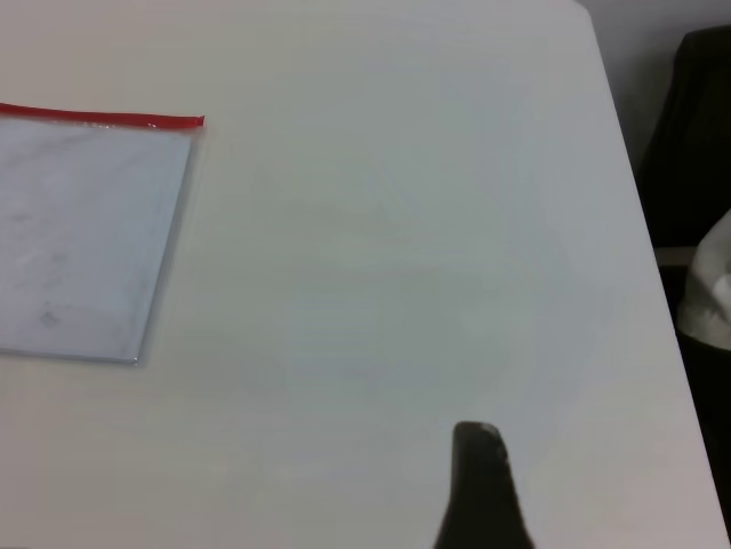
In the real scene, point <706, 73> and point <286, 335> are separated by 58.8 cm, point to point.
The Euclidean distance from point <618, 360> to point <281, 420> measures 25.4 cm.
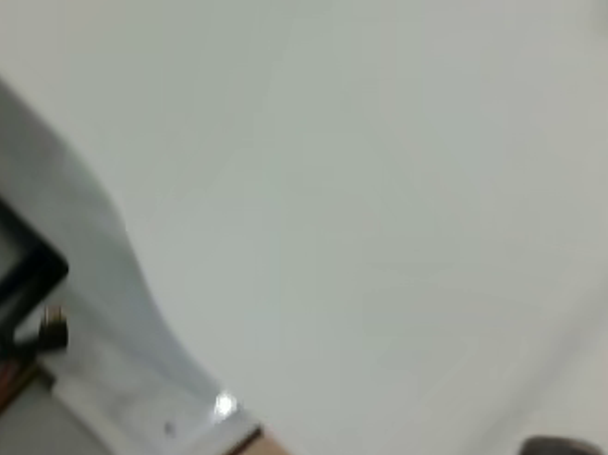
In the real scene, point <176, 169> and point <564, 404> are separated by 10.5 cm, point to point.
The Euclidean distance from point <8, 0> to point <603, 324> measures 15.3 cm.
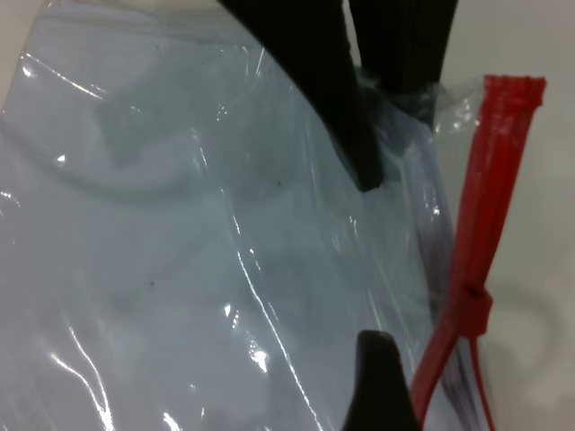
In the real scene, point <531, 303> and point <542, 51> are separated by 11.7 cm, point to point.
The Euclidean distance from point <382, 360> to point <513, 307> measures 14.9 cm.
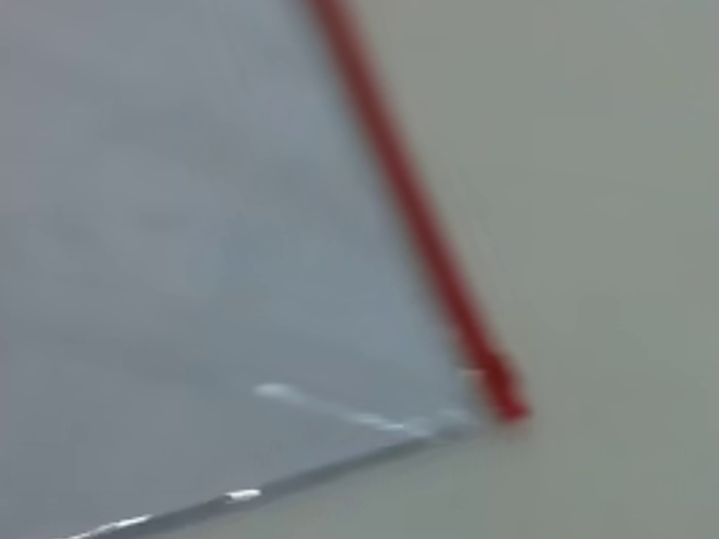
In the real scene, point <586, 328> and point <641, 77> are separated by 12.0 cm, point to point.
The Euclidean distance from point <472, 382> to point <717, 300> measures 9.3 cm.
